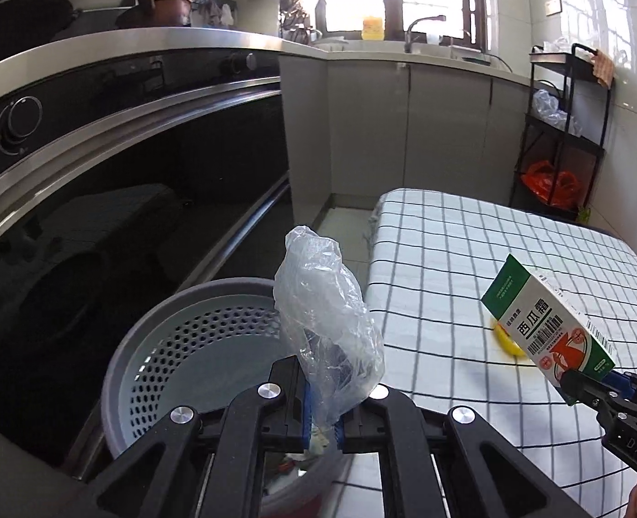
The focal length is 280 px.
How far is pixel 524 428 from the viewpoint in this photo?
0.566 ft

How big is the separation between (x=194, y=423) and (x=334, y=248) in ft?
0.231

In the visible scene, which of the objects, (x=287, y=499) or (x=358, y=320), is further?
(x=287, y=499)

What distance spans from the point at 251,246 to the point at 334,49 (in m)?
1.269

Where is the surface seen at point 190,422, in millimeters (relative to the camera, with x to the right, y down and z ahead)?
(-35, 44, 61)

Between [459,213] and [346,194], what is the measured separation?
0.927 m

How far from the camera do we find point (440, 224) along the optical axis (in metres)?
0.454

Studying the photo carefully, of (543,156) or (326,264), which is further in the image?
(543,156)

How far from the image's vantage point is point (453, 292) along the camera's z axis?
12.83 inches

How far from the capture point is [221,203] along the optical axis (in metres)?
0.532

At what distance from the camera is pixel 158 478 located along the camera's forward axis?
40 millimetres

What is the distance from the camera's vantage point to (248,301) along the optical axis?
0.336 meters

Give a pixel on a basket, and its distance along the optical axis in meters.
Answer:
[194, 348], 0.345 meters

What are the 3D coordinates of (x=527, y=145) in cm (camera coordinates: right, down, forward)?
(91.3, -50.5, 90.6)

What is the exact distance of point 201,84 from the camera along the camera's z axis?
0.388 meters

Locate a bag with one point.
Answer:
(326, 325)

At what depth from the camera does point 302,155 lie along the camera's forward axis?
934 millimetres

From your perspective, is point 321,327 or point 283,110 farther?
point 283,110

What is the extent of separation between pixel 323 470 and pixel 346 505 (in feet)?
0.134
